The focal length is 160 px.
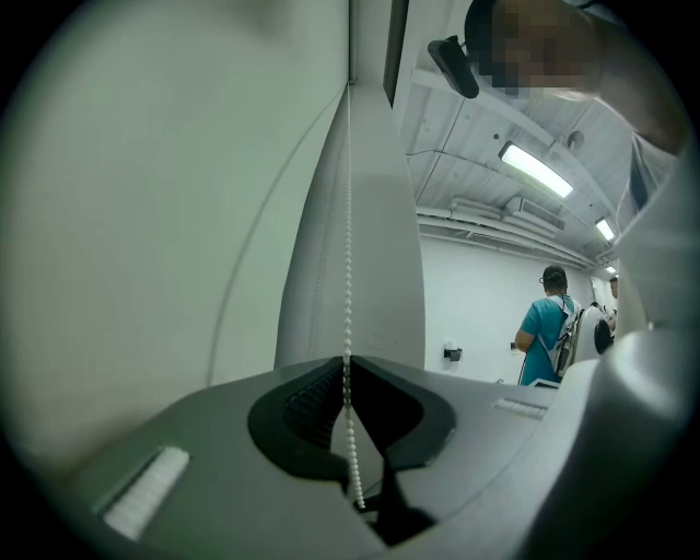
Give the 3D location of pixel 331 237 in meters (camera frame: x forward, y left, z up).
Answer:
(0.281, 0.027, 0.070)

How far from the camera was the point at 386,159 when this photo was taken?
355 mm

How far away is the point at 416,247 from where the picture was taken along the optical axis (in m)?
0.272

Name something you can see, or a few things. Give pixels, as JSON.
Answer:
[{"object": "bead chain", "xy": [347, 273]}]

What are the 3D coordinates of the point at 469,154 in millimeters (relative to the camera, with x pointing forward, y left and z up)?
(1219, -1246, 1265)

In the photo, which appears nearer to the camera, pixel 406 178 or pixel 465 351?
pixel 406 178

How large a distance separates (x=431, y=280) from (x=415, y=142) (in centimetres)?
156.0

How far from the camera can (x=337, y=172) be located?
337 millimetres

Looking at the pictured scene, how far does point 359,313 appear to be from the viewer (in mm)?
241

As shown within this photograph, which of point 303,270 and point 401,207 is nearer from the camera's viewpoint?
point 303,270

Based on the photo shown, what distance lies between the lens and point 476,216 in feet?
5.566

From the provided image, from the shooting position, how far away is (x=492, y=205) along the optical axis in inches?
68.26

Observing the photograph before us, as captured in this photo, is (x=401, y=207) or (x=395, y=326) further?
(x=401, y=207)

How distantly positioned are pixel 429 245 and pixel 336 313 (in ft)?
7.339

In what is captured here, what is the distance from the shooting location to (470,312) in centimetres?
181.0

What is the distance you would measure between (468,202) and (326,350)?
2468 millimetres

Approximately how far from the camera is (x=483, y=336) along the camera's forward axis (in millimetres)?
1705

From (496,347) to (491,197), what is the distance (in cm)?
197.8
